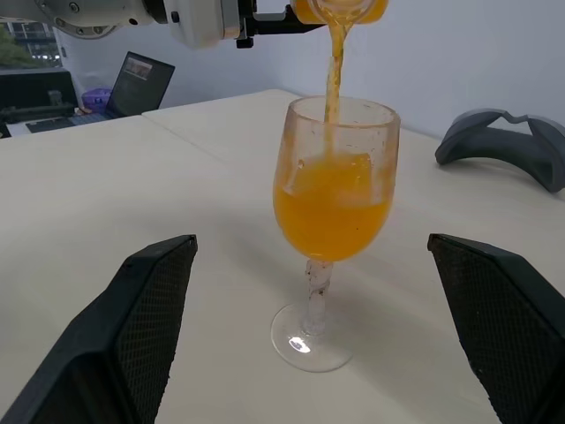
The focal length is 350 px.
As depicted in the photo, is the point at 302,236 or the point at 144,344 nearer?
the point at 144,344

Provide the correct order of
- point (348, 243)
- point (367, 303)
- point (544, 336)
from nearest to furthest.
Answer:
point (544, 336) → point (348, 243) → point (367, 303)

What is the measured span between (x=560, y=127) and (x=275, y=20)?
430 mm

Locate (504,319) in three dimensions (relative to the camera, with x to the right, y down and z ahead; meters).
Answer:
(0.046, 0.021, 0.069)

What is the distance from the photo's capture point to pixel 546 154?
18.13 inches

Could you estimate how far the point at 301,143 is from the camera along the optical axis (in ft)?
0.58

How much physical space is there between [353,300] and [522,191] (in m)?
0.34

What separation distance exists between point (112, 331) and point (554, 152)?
55.5cm

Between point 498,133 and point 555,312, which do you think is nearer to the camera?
point 555,312

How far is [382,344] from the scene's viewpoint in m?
0.26

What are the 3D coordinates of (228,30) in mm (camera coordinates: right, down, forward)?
(-32, -115, 217)

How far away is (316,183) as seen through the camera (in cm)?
17.7

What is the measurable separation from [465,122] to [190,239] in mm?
497

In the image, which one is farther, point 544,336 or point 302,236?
point 302,236

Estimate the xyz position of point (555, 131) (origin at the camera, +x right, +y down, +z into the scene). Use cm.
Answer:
(35.7, -10.6, 44.2)

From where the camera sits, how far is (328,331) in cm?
26.9

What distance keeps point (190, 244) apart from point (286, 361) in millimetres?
179

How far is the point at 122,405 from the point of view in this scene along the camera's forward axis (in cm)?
6.1

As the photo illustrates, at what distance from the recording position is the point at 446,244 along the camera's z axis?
3.68 inches

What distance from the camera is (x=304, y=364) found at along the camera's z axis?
0.24 m

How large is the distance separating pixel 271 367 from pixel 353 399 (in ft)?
0.19

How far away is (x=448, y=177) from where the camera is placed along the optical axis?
503 mm

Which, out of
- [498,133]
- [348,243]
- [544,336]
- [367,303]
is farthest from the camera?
[498,133]
